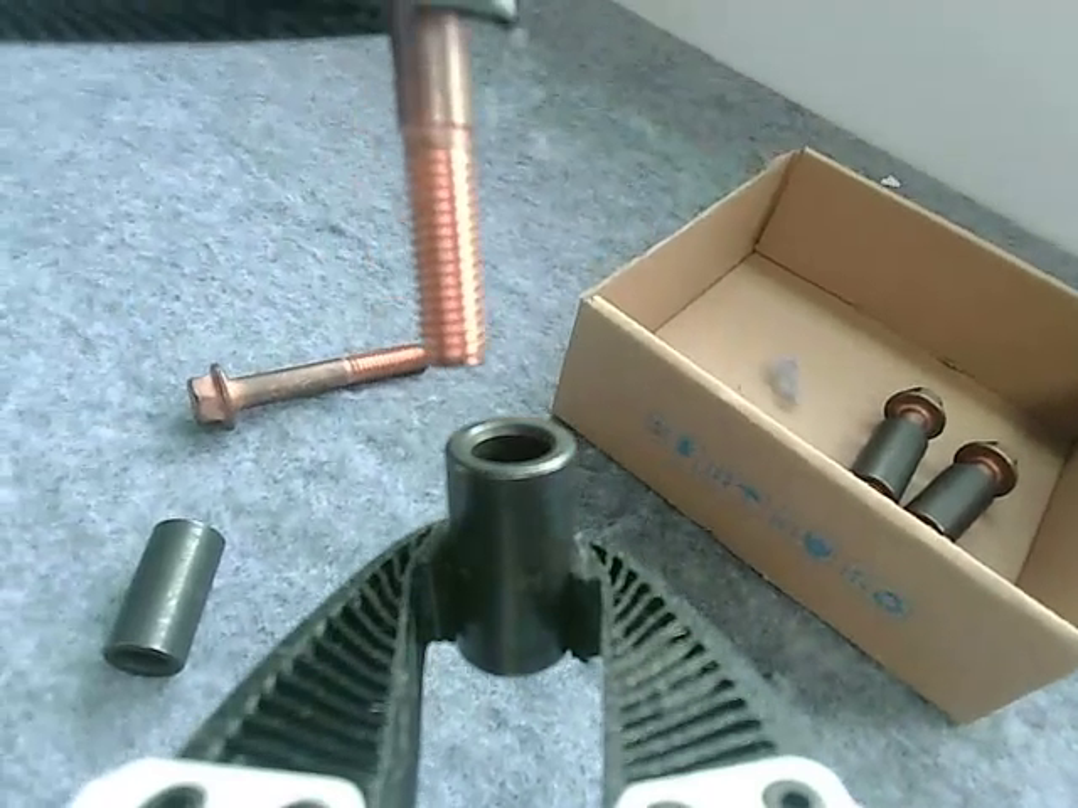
For the loose bolt at (x=302, y=384) to come late in a sideways sweep across the picture, which side should the sweep start on, right or left? -> right
From the camera's view, does putting your hand on the left side of the dark sleeve at (x=509, y=522) and pushing move the dark sleeve at (x=509, y=522) toward the loose sleeve at (x=164, y=595)? -> no
If a tracker's offset is estimated x minus true x (rightward positive), and it put the estimate on the dark sleeve at (x=509, y=522) when the truth was the loose sleeve at (x=164, y=595), is the offset positive or negative? -> positive
Counting pixel rows from the top of the image, which of the loose bolt at (x=302, y=384) or the dark sleeve at (x=509, y=522) has the lower row index? -> the loose bolt
